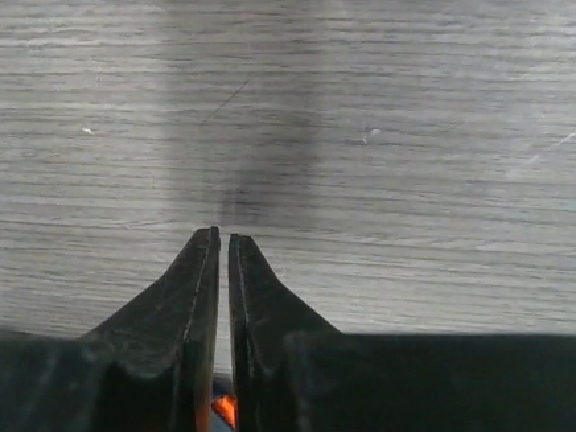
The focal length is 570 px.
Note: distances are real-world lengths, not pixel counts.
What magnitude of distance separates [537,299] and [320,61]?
87mm

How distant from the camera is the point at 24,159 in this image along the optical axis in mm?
154

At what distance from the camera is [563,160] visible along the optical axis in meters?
0.138

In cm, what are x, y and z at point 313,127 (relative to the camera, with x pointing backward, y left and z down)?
(-14.0, -0.6, -2.2)

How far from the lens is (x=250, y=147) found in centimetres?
14.5

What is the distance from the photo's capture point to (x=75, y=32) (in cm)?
13.3

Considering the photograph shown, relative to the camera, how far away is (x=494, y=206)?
14.6cm

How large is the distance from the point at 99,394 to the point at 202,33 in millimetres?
109

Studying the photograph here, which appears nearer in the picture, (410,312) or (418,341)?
(418,341)

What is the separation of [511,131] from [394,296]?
2.18 inches

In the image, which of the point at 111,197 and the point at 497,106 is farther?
the point at 111,197

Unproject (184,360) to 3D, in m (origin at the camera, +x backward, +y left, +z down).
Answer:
(-0.066, 0.012, 0.017)

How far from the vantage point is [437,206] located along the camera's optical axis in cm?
14.8

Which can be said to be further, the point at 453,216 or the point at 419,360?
the point at 453,216

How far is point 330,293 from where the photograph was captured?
167 millimetres

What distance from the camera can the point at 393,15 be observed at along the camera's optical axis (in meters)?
0.124

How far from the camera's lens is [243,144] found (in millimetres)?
145

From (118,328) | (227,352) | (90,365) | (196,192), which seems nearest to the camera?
(90,365)

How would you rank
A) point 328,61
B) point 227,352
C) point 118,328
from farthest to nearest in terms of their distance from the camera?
point 227,352 → point 328,61 → point 118,328

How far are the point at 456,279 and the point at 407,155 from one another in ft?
0.130

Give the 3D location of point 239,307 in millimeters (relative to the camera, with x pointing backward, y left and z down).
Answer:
(-94, 8, 15)

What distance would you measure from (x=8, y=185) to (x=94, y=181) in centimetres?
2.8

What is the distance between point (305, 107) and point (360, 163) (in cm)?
2.0
